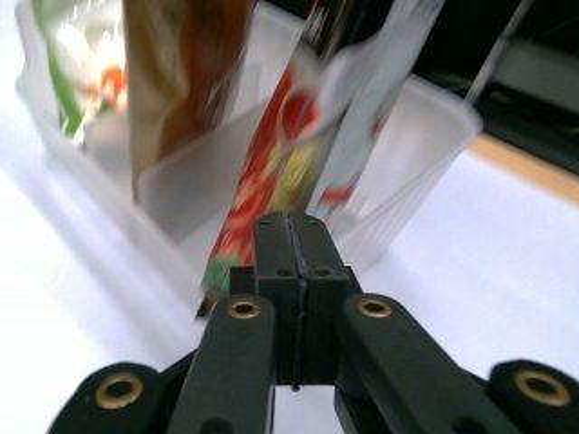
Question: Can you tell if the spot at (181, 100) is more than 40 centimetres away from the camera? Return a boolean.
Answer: False

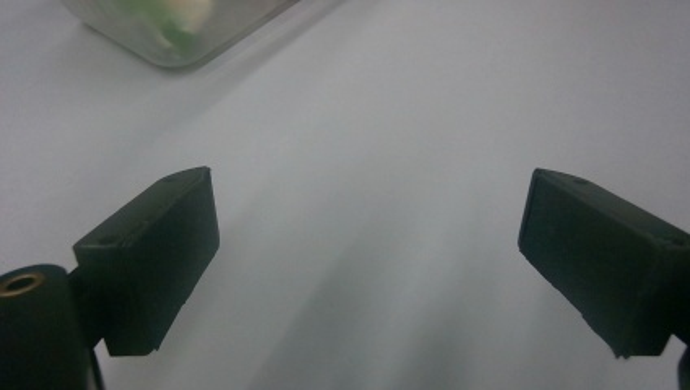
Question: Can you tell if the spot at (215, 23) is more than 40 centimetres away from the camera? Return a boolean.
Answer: False

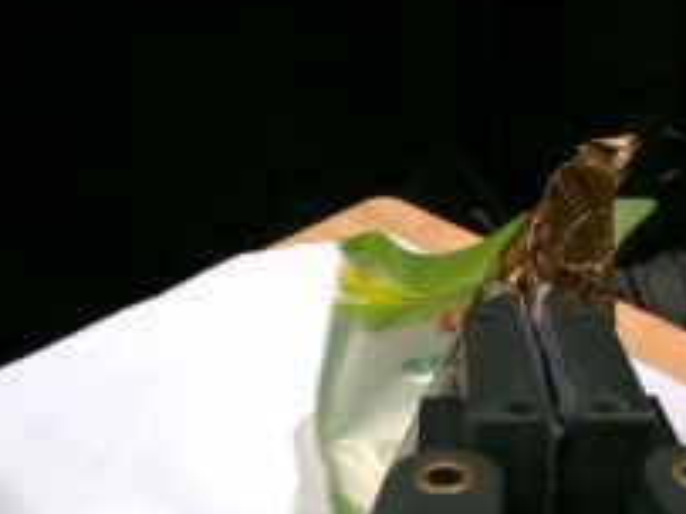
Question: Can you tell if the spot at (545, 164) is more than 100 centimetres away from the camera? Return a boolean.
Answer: True

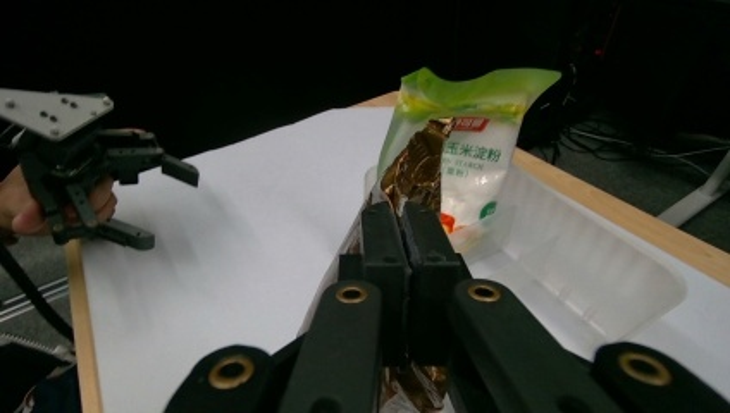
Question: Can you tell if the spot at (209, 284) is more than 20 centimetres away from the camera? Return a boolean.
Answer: True

